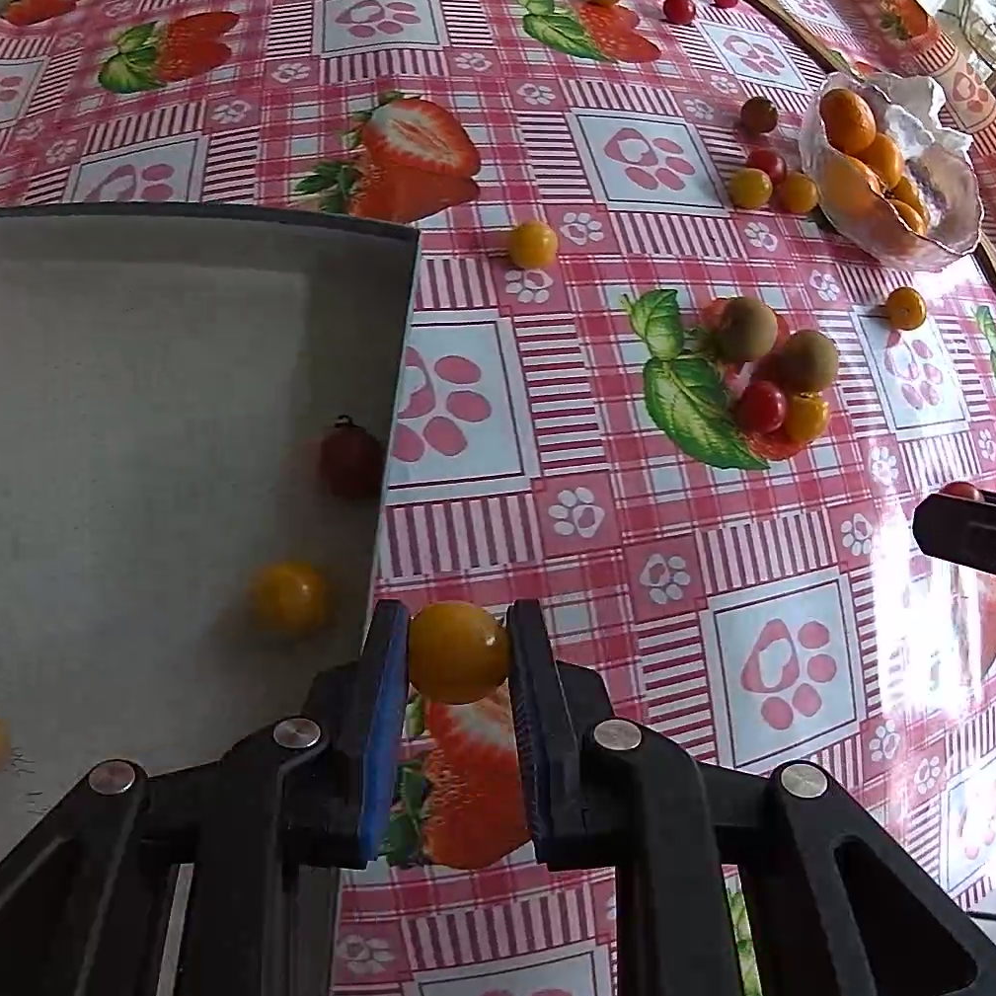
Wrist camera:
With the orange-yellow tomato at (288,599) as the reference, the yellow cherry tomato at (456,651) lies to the right in the picture.
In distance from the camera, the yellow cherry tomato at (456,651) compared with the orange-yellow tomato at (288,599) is closer.
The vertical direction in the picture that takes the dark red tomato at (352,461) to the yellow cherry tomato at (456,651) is down.
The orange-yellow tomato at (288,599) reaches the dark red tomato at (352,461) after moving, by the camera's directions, 2 centimeters to the right, 4 centimeters up and 2 centimeters forward.
